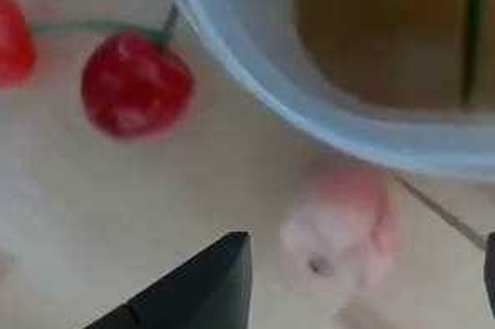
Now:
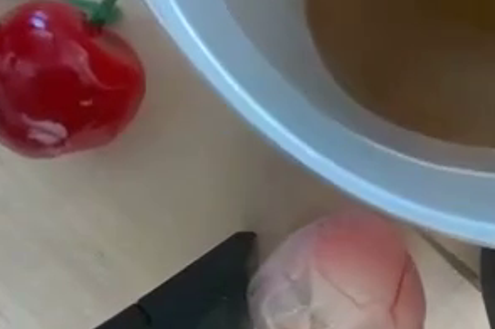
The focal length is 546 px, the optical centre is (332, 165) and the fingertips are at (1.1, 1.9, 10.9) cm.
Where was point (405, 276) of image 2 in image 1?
[383, 209]
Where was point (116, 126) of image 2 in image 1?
[178, 114]
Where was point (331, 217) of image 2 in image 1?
[329, 171]
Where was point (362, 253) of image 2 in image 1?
[351, 195]
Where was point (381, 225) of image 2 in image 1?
[366, 175]
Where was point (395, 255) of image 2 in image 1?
[375, 195]
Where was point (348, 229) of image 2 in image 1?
[341, 178]
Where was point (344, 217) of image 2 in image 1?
[339, 170]
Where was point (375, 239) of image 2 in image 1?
[360, 184]
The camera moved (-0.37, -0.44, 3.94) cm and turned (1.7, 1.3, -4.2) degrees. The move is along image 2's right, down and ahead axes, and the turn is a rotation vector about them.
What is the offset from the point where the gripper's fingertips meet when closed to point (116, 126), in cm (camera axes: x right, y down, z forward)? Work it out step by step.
Same point in image 1: (178, 114)
Lens distortion: small
Corrected for the turn = (178, 114) rotated by (-1.7, -1.3, 4.2) degrees = (169, 118)
Shift in x = 169 - 116 = 53 px
Pixels from centre = 169 - 332 = -163 px
Depth = (focal length · move right - pixels from centre · move ahead) / shift = (546 · (-0.37) - (-163) · 3.94) / 53 = (-202.02 - (-642.22)) / 53 = 440.2 / 53 = 8.3 cm
Right of the camera = (x - centre x) · depth / focal length = (116 - 332) · 8.3 / 546 = -3.3 cm
Down from the camera = (y - centre y) · depth / focal length = (126 - 165) · 8.3 / 546 = -0.6 cm
From the fingertips = (right, down, depth) - fingertips = (-3.3, -0.6, 8.3) - (1.1, 1.9, 10.9) = (-4.4, -2.5, -2.6) cm
Would closing now pinch that exact spot? no
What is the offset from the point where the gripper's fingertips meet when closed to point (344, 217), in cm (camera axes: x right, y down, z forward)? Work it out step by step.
Same point in image 1: (339, 170)
Lens distortion: small
Corrected for the turn = (339, 170) rotated by (-1.7, -1.3, 4.2) degrees = (326, 186)
Shift in y = 186 - 217 = -31 px
Pixels from centre = 186 - 165 = 21 px
Depth = (focal length · move down - pixels from centre · move ahead) / shift = (546 · (-0.44) - 21 · 3.94) / (-31) = (-240.24 - 82.74) / (-31) = -322.98 / (-31) = 10.4 cm
Right of the camera = (x - centre x) · depth / focal length = (344 - 332) · 10.4 / 546 = 0.2 cm
Down from the camera = (y - centre y) · depth / focal length = (217 - 165) · 10.4 / 546 = 1.0 cm
From the fingertips = (right, down, depth) - fingertips = (0.2, 1.0, 10.4) - (1.1, 1.9, 10.9) = (-0.9, -0.9, -0.5) cm
Would closing now pinch that exact spot? yes
